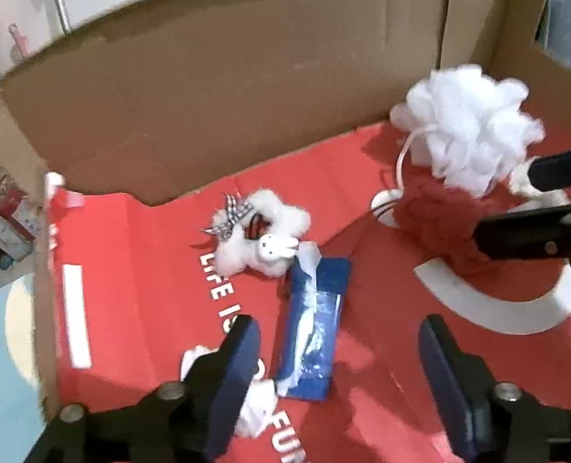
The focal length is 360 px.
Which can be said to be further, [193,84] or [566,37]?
[566,37]

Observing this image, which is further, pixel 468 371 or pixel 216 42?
pixel 216 42

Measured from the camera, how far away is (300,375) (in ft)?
0.52

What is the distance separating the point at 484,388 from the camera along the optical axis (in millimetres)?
71

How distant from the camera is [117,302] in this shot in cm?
18.1

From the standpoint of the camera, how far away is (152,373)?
165mm

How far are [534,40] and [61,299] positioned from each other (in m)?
0.36

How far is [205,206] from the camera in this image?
24.5 cm

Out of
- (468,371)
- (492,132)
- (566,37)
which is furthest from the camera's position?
(566,37)

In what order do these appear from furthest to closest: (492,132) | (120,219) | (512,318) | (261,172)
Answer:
(261,172)
(120,219)
(492,132)
(512,318)

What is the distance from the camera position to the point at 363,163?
0.809 feet

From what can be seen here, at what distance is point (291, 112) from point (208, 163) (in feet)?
0.22

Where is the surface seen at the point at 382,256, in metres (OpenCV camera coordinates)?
(0.056, 0.015, 0.204)

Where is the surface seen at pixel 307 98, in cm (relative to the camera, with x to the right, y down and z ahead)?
(1.3, -8.9, 22.9)

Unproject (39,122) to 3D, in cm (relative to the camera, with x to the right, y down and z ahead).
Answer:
(-14.3, -6.0, 16.3)

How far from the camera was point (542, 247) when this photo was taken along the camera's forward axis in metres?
0.10

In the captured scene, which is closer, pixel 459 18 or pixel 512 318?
pixel 512 318

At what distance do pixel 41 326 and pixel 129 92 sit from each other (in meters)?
0.13

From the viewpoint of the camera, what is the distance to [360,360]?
0.565 feet

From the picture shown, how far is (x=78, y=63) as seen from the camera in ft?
0.49

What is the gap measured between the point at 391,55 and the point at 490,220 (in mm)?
150

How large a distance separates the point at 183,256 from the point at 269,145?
0.10 metres

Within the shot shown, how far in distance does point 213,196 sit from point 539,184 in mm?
206
